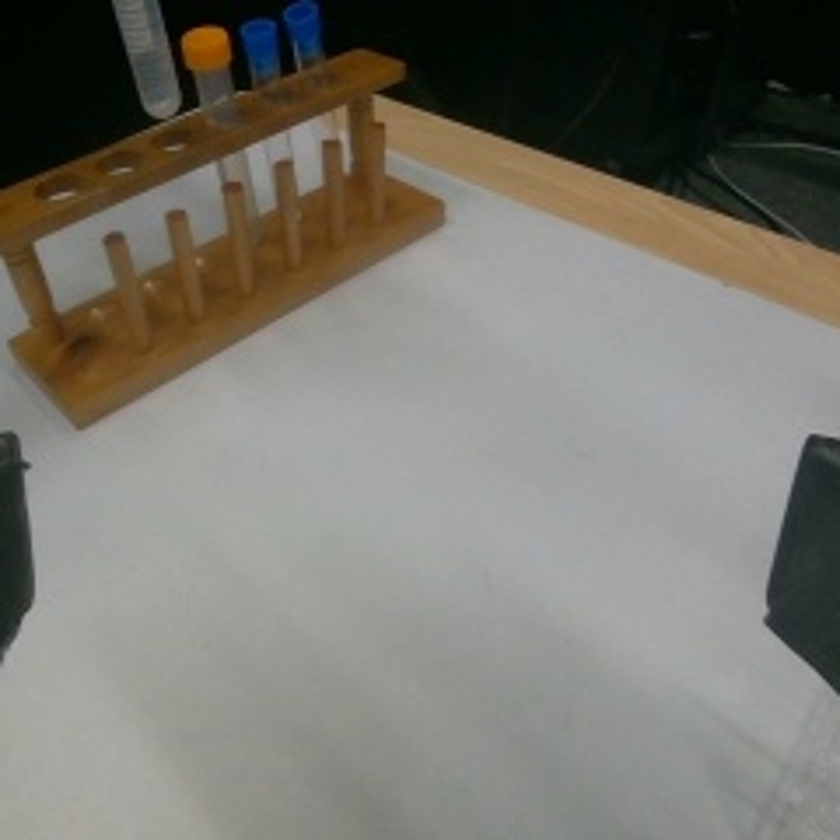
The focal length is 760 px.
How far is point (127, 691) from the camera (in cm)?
25.2
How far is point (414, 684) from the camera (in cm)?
24.7
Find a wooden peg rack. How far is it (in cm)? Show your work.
Position in the image: (106, 348)
Endpoints: (30, 313), (382, 147)
Size in the image = sqrt((382 - 30)**2 + (313 - 147)**2) = 389 px
Physical size ~ 19.8 cm
Distance = focal length * physical size / size in the image = 760 * 19.8 / 389 = 38.7 cm
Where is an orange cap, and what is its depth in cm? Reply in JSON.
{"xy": [204, 43], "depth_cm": 33.1}
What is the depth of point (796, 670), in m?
0.240
